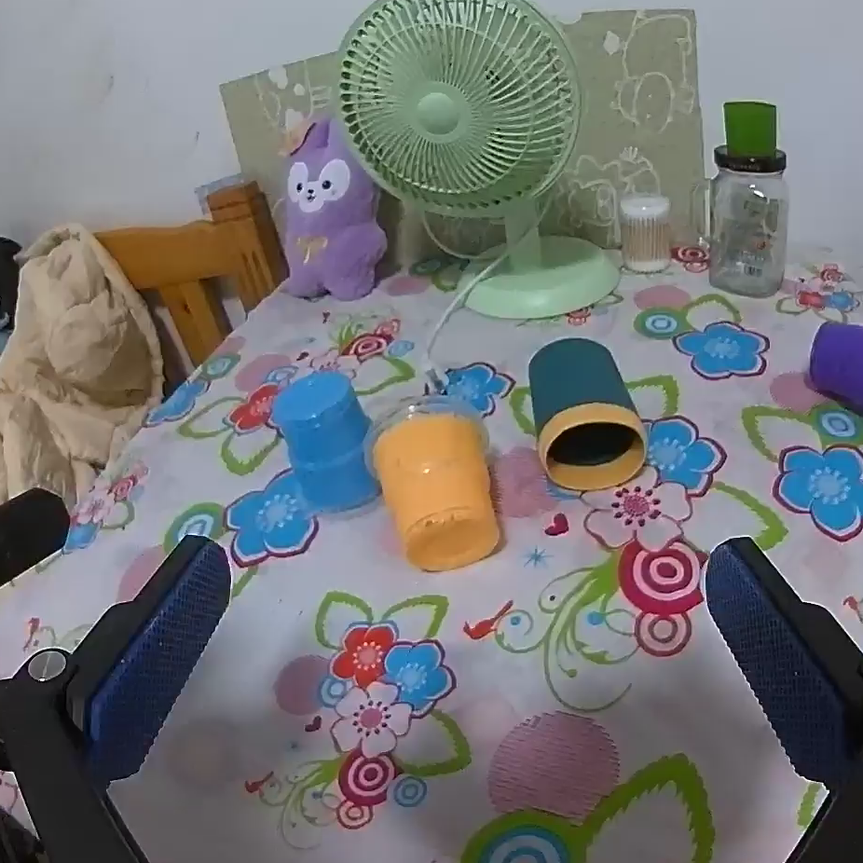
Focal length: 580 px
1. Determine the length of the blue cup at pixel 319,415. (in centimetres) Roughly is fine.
9 centimetres
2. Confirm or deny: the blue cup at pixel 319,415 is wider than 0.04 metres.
yes
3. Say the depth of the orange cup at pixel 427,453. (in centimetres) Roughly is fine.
31 centimetres
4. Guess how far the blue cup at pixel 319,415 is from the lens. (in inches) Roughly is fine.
13 inches
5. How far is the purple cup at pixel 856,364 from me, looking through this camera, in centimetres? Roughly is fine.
33 centimetres
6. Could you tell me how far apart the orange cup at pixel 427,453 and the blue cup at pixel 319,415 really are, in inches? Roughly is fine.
3 inches
